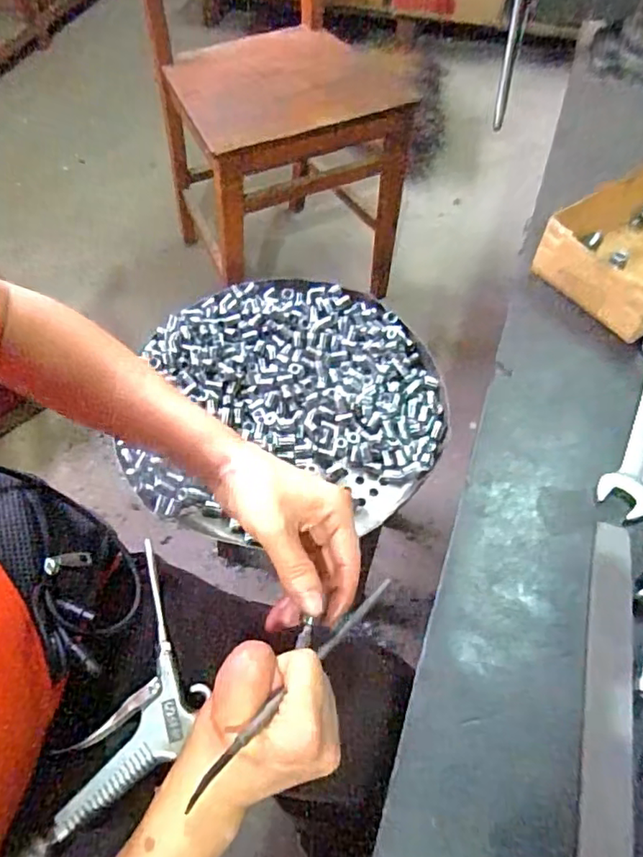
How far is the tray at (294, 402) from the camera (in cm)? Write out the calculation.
Edges: (113, 443), (444, 443)
True size ≈ 39.9 cm
Size in the image = 444 − 113 = 331 px
Focal length ≈ 570 px
Distance = focal length × true size / size in the image = 570 × 39.9 / 331 = 68.7 cm
